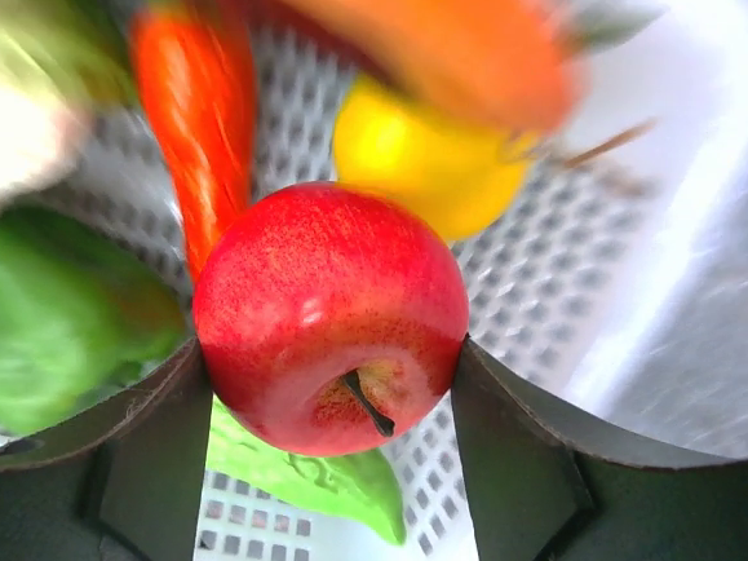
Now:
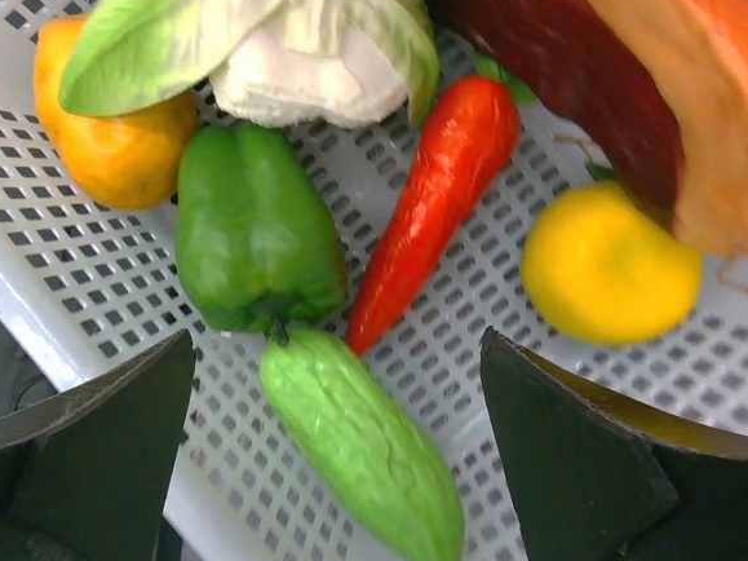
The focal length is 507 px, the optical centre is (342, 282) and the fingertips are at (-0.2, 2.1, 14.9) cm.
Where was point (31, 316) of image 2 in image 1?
out of view
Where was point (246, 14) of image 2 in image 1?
out of view
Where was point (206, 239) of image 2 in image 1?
out of view
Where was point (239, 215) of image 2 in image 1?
[10, 335]
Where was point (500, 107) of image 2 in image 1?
[194, 37]
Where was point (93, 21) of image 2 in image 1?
out of view
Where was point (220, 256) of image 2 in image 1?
[22, 383]
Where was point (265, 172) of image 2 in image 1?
[2, 277]
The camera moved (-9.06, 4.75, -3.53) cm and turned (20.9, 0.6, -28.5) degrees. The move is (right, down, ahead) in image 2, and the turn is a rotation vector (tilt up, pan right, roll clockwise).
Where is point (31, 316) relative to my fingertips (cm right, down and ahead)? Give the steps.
Same point in image 1: out of view, so can't triangulate
Depth by eye ~ 17.5 cm
Right of the camera ~ -10.9 cm
Down from the camera ~ 1.2 cm
From the fingertips = (right, down, depth) - fingertips = (-10.9, 1.2, 17.5) - (-0.2, 2.1, 14.9) = (-10.7, -0.9, 2.6) cm
Between the fingers? no
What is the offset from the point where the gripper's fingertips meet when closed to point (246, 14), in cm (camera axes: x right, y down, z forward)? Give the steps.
Same point in image 1: out of view, so can't triangulate
Depth by eye ~ 17.9 cm
Right of the camera = (x - centre x) * depth / focal length = (246 - 342) * 17.9 / 507 = -3.4 cm
Down from the camera = (y - centre y) * depth / focal length = (14 - 282) * 17.9 / 507 = -9.5 cm
From the fingertips = (right, down, depth) - fingertips = (-3.4, -9.5, 17.9) - (-0.2, 2.1, 14.9) = (-3.2, -11.6, 3.0) cm
Between the fingers? no
